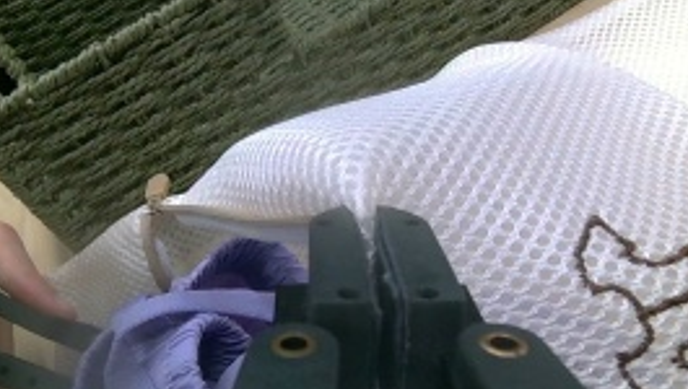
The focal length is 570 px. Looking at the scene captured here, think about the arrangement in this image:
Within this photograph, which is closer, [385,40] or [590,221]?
[590,221]

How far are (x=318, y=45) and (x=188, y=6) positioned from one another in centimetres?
6.9

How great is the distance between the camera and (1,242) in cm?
21.1

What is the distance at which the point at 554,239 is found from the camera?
6.49 inches

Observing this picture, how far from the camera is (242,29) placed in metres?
0.265

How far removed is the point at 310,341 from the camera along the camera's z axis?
0.245ft

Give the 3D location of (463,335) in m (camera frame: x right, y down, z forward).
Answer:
(0.016, 0.019, 0.077)

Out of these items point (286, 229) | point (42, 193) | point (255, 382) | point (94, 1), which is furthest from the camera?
point (94, 1)

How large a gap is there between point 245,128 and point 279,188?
5.30 inches

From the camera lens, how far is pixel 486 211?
0.164 m

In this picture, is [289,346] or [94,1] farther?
[94,1]

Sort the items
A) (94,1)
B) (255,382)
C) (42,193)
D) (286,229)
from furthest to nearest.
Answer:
(94,1)
(42,193)
(286,229)
(255,382)

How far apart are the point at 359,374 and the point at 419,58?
0.868 ft

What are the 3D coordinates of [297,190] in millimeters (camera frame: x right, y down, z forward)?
(-13, -1, 160)

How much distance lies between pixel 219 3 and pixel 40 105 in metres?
0.089

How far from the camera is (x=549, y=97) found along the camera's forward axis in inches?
7.57

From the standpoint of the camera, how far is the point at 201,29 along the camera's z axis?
0.255m

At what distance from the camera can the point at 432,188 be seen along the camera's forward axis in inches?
6.33

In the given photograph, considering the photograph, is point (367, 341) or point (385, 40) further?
point (385, 40)

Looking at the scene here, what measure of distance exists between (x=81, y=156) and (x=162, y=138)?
0.124 ft

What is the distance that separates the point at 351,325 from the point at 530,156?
0.115 metres

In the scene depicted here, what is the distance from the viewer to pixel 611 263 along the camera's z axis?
16.5 cm

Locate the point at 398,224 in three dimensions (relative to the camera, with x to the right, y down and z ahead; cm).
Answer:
(1.1, 0.6, 11.7)
